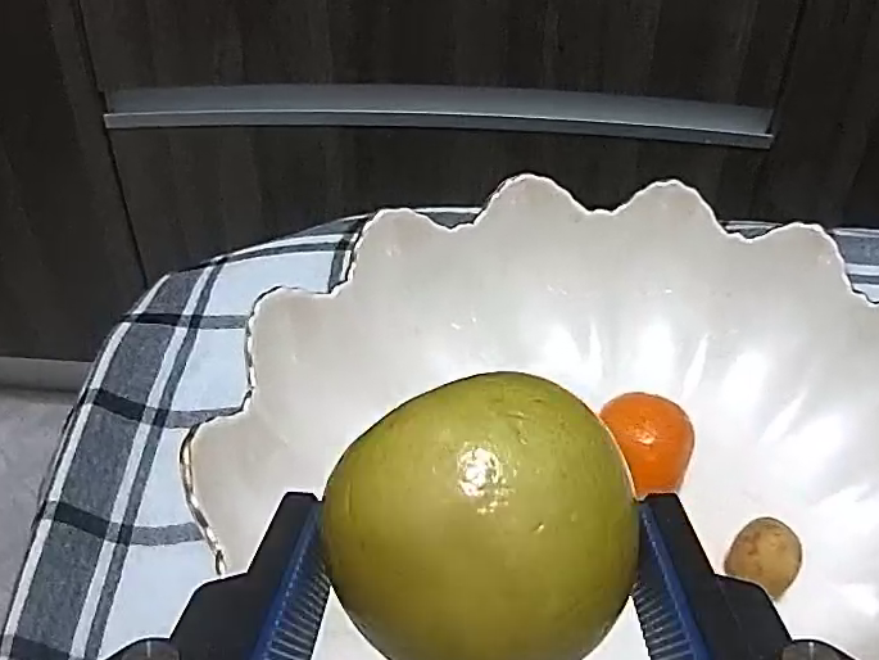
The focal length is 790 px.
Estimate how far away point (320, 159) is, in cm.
65.9
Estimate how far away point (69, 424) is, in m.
0.289
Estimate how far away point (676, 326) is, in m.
0.325
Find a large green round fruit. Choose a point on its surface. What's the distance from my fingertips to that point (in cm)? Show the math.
Where the fingertips would meet: pixel (478, 518), depth ≈ 13.1 cm
Large green round fruit: pixel (479, 527), depth ≈ 9.7 cm
Ahead = object depth - fingertip depth = 9.7 - 13.1 = -3.4 cm
Right of the fingertips ≈ 0.0 cm
Down from the fingertips ≈ -0.8 cm
Total distance = √(ahead² + right² + down²) = √((-3.4)² + 0.0² + (-0.8)²) = 3.5 cm
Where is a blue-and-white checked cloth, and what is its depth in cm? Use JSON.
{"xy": [130, 415], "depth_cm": 29.7}
